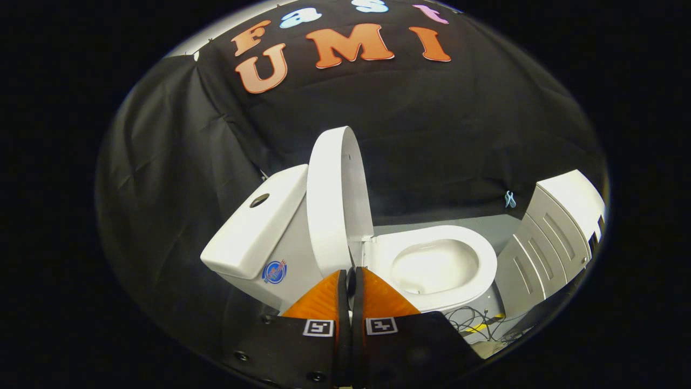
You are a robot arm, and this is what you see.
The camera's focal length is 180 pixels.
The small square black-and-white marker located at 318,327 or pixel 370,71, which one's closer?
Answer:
The small square black-and-white marker located at 318,327
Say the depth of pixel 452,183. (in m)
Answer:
0.956 m
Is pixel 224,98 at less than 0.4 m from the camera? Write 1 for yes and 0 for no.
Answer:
0
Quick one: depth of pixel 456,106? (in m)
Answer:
0.647 m
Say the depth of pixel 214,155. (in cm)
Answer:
73.9 cm
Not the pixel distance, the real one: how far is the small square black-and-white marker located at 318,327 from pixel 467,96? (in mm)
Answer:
1065 mm
